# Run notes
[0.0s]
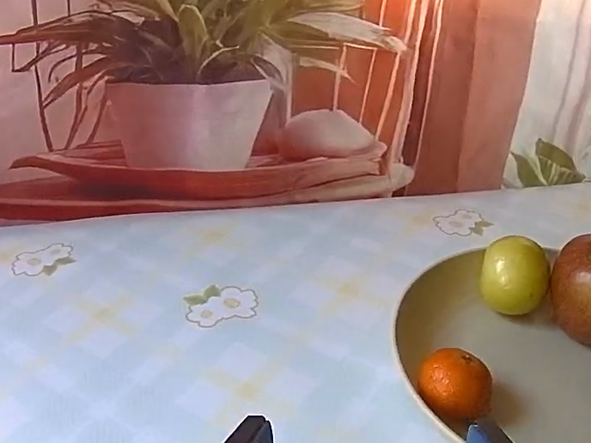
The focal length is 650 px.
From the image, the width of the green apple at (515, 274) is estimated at 4.2 cm.
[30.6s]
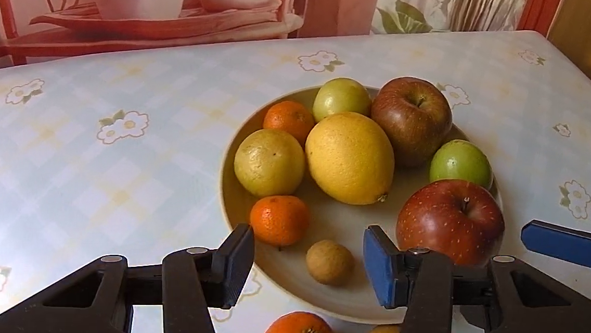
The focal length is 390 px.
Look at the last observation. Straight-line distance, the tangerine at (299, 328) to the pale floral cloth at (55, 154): 23.5 cm.
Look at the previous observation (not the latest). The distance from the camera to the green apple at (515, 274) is 37.1 cm.
